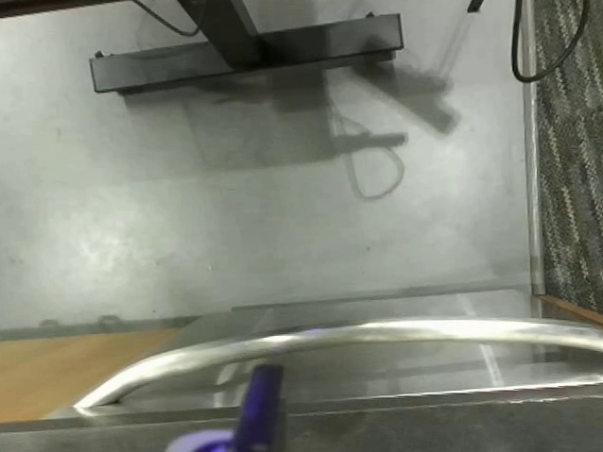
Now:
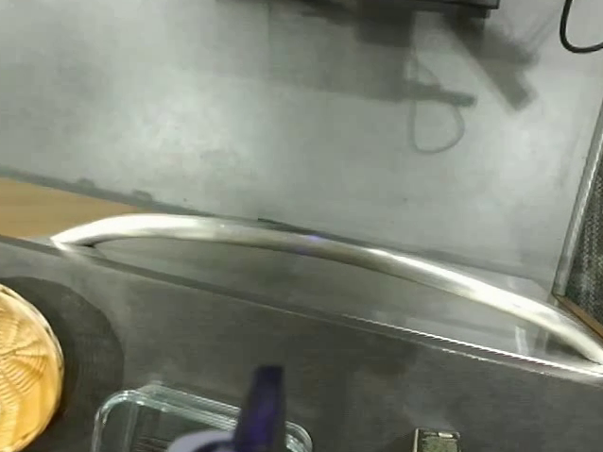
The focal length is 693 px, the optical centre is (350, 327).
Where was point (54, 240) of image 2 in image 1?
[78, 408]
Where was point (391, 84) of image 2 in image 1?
[322, 144]
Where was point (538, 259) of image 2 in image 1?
[510, 267]
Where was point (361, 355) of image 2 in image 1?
[431, 432]
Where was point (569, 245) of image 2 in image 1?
[535, 245]
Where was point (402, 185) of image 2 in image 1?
[360, 235]
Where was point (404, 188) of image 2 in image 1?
[362, 238]
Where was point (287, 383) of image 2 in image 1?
out of view
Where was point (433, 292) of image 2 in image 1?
[468, 345]
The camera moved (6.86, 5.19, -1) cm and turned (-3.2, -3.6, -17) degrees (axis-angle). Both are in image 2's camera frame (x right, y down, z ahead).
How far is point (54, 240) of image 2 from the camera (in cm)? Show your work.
Same point in image 1: (78, 408)
Lens distortion: small
Corrected for the turn = (78, 408) rotated by (3.2, 3.6, 17) degrees = (121, 294)
Shift in x = 121 - 54 = 67 px
Pixels from centre = 121 - 350 = -229 px
Depth = (focal length * move right - pixels from centre * move ahead) / shift = (693 * 6.86 - (-229) * (-1)) / 67 = (4753.98 - 229) / 67 = 4524.98 / 67 = 67.5 cm
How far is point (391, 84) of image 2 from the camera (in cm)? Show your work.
Same point in image 1: (322, 144)
Lens distortion: small
Corrected for the turn = (322, 144) rotated by (3.2, 3.6, 17) degrees = (426, 108)
Shift in x = 426 - 391 = 35 px
Pixels from centre = 426 - 350 = 76 px
Depth = (focal length * move right - pixels from centre * move ahead) / shift = (693 * 6.86 - 76 * (-1)) / 35 = (4753.98 - (-76)) / 35 = 4829.98 / 35 = 138.0 cm
